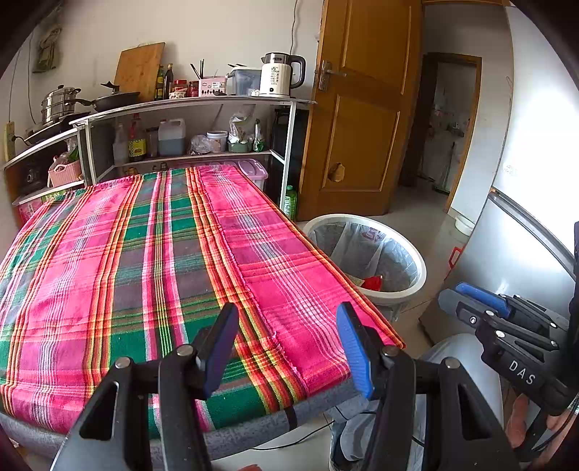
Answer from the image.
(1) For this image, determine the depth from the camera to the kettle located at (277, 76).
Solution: 77.1 centimeters.
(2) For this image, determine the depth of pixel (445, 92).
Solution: 198.2 centimeters.
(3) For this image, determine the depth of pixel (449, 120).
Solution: 227.9 centimeters.
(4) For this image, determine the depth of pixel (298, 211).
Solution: 132.8 centimeters.
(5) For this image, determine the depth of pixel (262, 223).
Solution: 32.5 centimeters.
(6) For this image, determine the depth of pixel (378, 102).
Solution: 104.9 centimeters.
